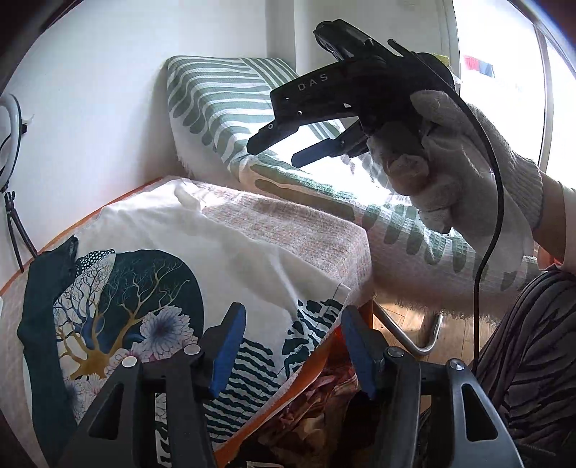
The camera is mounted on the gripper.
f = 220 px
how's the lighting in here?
bright, with very bright light at the upper right

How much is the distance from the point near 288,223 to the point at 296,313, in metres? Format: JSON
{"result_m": 0.154}

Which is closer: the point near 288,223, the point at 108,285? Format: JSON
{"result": "point at 108,285"}

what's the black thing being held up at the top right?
a hand-held gripper

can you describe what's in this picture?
a person wearing a grey glove holds a black gripper tool near a cloth printed with a tree and flowers, with a striped cover behind it and black gripper fingers at the bottom.

